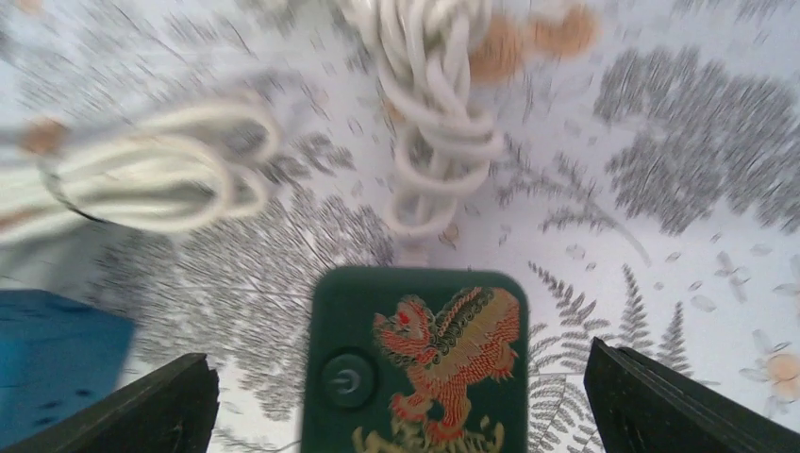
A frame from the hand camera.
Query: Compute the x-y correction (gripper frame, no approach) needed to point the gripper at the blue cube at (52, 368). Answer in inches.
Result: In the gripper's frame, pointing the fingers straight at the blue cube at (52, 368) calls for a shift of 5.3 in to the left and 1.6 in down.
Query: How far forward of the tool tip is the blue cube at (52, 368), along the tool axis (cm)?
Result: Along the tool axis, the blue cube at (52, 368) sits beyond the tool tip by 3.9 cm.
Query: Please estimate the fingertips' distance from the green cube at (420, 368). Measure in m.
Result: Measured at the fingertips, my distance to the green cube at (420, 368) is 0.003 m.
